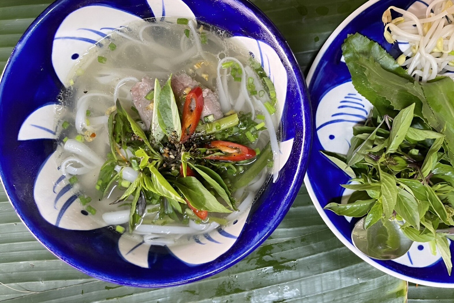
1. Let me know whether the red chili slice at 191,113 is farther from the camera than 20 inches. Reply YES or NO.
NO
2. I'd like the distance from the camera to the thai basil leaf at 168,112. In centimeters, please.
About 24.5 centimeters.
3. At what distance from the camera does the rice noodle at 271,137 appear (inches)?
10.9 inches.
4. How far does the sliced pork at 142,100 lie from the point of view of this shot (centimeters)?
Depth: 27.5 centimeters.
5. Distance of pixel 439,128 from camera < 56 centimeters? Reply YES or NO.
YES
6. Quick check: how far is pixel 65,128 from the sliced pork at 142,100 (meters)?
I'd say 0.062 meters.
